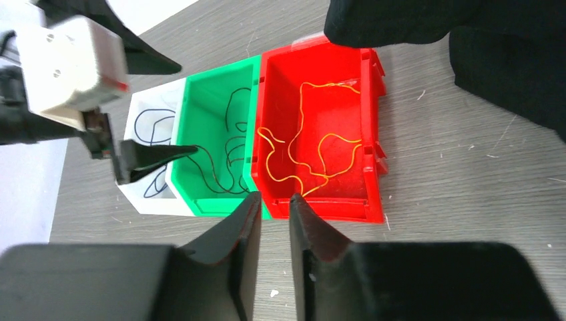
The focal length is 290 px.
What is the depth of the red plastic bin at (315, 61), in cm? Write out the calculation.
True span ≈ 12.0 cm
Edge pixels: (256, 125), (377, 130)
Span in the image = √((377 - 256)² + (130 - 125)²) = 121 px
Depth = focal length × true span / span in the image = 290 × 12.0 / 121 = 28.8 cm
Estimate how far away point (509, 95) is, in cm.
24.7
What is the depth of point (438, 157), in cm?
28.1
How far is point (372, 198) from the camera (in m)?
0.25
